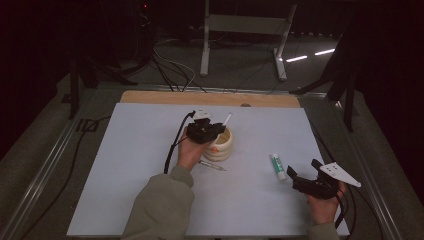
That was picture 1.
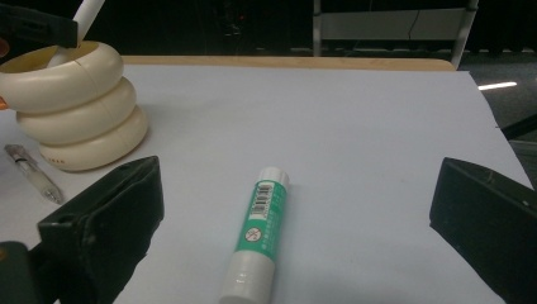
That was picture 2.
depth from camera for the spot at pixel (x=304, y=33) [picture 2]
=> 180.1 cm
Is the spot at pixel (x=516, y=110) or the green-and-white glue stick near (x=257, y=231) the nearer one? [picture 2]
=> The green-and-white glue stick near (x=257, y=231)
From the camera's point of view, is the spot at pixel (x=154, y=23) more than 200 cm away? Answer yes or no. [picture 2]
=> No
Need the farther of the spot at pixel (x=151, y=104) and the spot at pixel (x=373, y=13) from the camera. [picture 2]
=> The spot at pixel (x=373, y=13)
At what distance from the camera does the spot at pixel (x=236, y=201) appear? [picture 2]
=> 21.6 cm
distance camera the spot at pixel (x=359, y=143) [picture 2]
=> 25.6 cm
